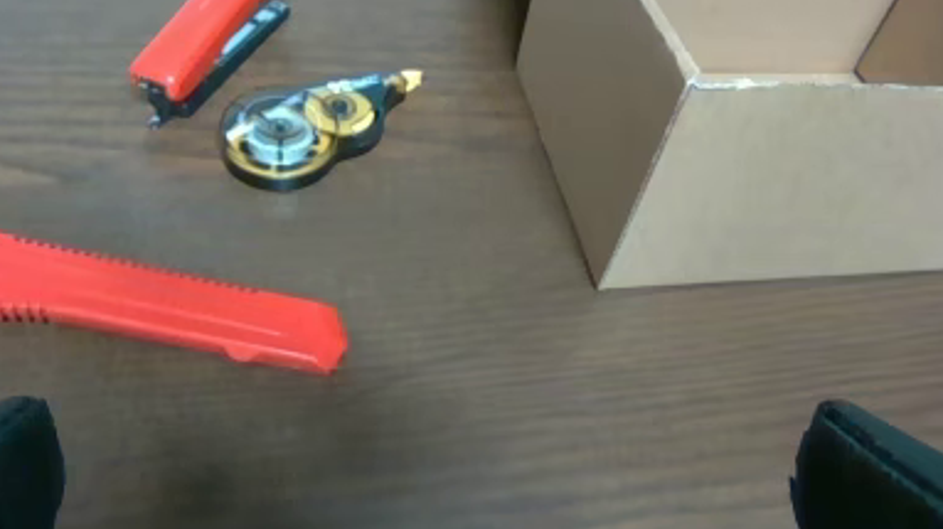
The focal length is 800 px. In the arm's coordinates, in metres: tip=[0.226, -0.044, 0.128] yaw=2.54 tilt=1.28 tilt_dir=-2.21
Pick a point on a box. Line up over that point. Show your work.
Box: at (840, 97)
Where the gripper would land: below the picture
Gap right in the picture ≈ 0.131 m
Gap up in the picture ≈ 0.142 m
Picture right, in the arm's axes = (cos(yaw), sin(yaw)) = (cos(2.54), sin(2.54)) = (-0.824, 0.566)
Picture up, in the arm's axes = (-sin(yaw), cos(yaw)) = (-0.566, -0.824)
Move = gap right × picture right + gap up × picture up = 0.131 × (-0.824, 0.566) + 0.142 × (-0.566, -0.824) = (-0.188, -0.043) m
Target = tip + move = (0.226, -0.044) + (-0.188, -0.043) = (0.038, -0.087) m
Distance to move = √((-0.188)² + (-0.043)²) = 0.193 m
Lined up already (within 0.02 m)? 0.193 ≥ 0.02, so no
